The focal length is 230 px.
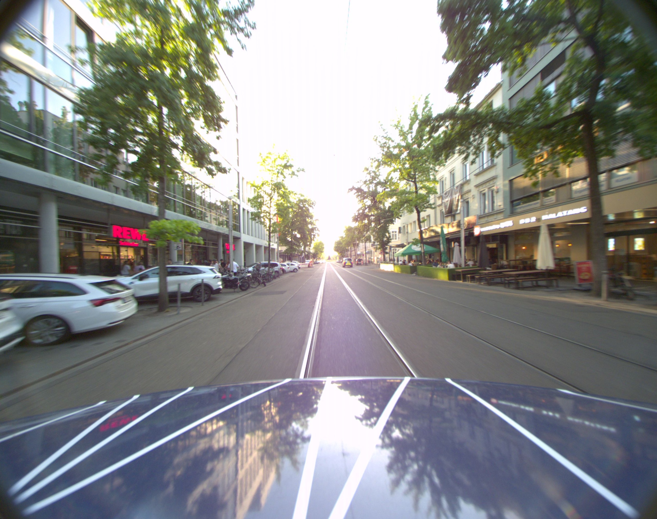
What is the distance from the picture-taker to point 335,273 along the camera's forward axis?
2778cm

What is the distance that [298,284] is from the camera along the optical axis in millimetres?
16471

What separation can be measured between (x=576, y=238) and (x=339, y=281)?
13752 millimetres

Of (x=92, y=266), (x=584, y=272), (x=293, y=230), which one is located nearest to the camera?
(x=584, y=272)

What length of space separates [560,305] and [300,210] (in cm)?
3124

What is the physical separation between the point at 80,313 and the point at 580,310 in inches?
515

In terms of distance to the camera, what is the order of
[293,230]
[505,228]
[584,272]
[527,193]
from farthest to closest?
[293,230] → [527,193] → [505,228] → [584,272]

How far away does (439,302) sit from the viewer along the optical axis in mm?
8553

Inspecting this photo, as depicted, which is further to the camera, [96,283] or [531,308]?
[531,308]

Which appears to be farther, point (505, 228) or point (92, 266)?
point (505, 228)

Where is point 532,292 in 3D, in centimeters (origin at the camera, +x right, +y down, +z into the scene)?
(876, 132, 999)

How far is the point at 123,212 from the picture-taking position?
10.5 meters

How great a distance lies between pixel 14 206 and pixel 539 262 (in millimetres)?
20830

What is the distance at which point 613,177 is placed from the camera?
10.9 meters

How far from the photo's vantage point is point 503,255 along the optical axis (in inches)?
691

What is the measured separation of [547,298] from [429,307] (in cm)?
494

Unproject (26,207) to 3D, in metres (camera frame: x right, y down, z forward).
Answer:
(-11.53, -2.08, 8.78)

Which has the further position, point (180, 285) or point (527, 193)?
point (527, 193)

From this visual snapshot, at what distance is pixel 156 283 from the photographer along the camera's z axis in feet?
29.1

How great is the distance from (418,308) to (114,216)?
1424 centimetres

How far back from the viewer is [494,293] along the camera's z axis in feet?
34.5

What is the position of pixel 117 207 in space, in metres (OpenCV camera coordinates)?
(-9.32, -2.37, 10.11)

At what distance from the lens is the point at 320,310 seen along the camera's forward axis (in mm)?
7595
